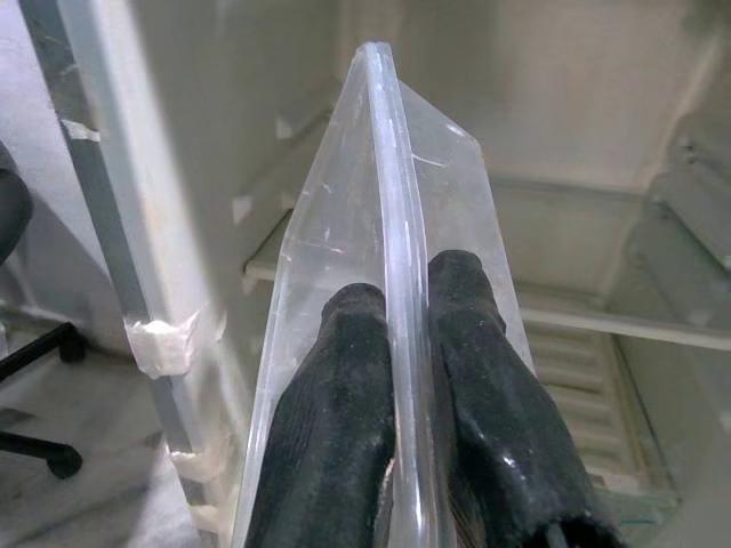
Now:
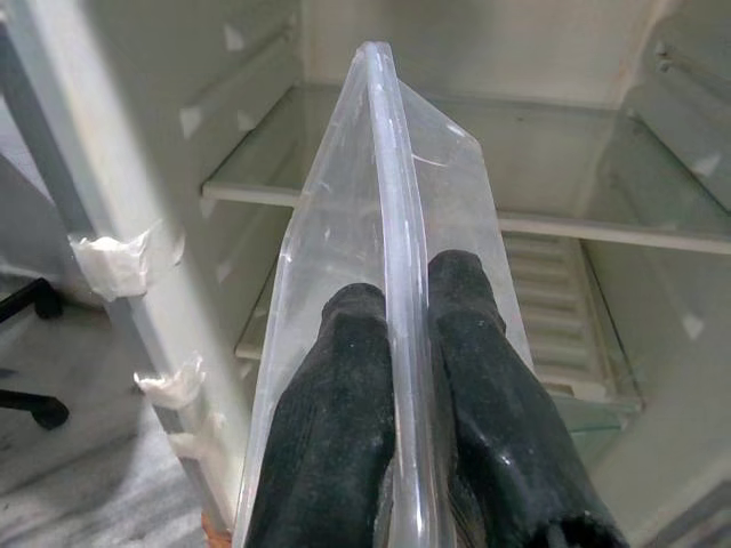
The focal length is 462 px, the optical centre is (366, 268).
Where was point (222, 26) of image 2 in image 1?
[273, 118]
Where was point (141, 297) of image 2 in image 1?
[183, 376]
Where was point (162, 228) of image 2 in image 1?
[208, 310]
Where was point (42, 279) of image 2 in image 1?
[69, 323]
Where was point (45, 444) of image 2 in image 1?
[55, 495]
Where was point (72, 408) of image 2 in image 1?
[86, 456]
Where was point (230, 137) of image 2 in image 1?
[272, 216]
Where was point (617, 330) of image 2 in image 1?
[647, 416]
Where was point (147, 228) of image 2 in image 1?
[196, 311]
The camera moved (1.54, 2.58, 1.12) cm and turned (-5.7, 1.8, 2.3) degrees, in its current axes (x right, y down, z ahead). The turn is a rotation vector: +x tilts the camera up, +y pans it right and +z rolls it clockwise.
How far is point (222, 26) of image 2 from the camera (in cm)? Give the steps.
Same point in image 1: (273, 118)
Lens distortion: small
With the camera's turn undone = (273, 118) rotated by (5.7, -1.8, -2.3) degrees = (247, 68)
Disparity in y = 68 - 26 = 42 px
Pixels from centre = 68 - 268 = -200 px
Depth = (focal length * move down - pixels from centre * move ahead) / disparity = (462 * 2.58 - (-200) * 1.12) / 42 = (1191.96 - (-224)) / 42 = 1415.96 / 42 = 33.7 cm
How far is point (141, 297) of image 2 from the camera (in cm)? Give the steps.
Same point in image 1: (183, 376)
Lens distortion: small
With the camera's turn undone = (183, 376) rotated by (5.7, -1.8, -2.3) degrees = (173, 337)
Disparity in y = 337 - 297 = 40 px
Pixels from centre = 337 - 268 = 69 px
Depth = (focal length * move down - pixels from centre * move ahead) / disparity = (462 * 2.58 - 69 * 1.12) / 40 = (1191.96 - 77.28) / 40 = 1114.68 / 40 = 27.9 cm
